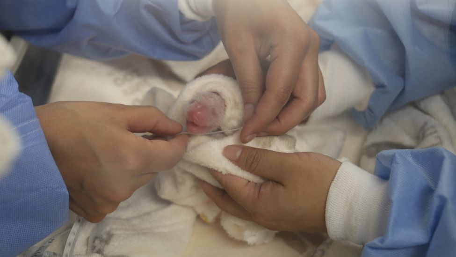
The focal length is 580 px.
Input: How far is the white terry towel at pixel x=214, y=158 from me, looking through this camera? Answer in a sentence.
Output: The camera is separated from the white terry towel at pixel x=214, y=158 by 49.8 cm.
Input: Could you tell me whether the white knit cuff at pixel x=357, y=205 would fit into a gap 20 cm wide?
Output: Yes
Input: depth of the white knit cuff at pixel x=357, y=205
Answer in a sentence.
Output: The distance from the camera to the white knit cuff at pixel x=357, y=205 is 47.7 cm.
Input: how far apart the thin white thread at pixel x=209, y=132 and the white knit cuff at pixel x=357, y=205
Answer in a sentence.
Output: The real-world distance between the thin white thread at pixel x=209, y=132 and the white knit cuff at pixel x=357, y=205 is approximately 14.0 cm.
